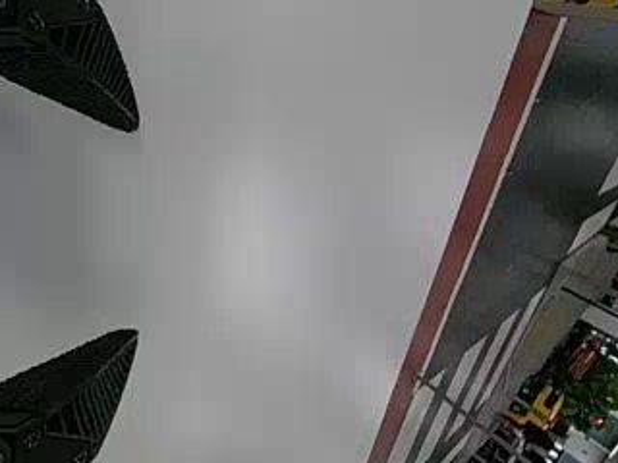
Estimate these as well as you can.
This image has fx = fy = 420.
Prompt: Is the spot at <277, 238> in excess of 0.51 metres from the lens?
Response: no

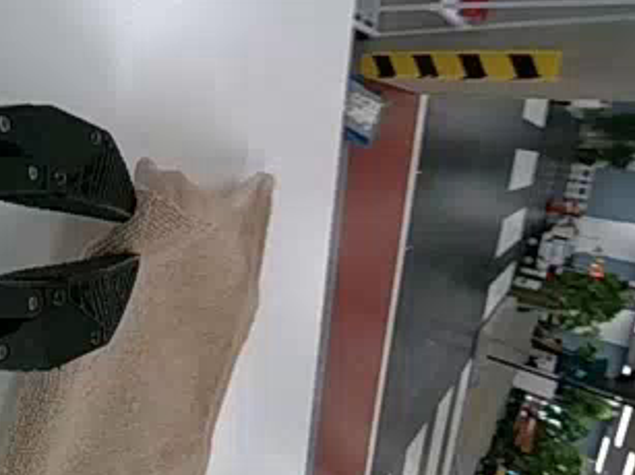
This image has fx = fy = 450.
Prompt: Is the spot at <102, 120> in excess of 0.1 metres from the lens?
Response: yes

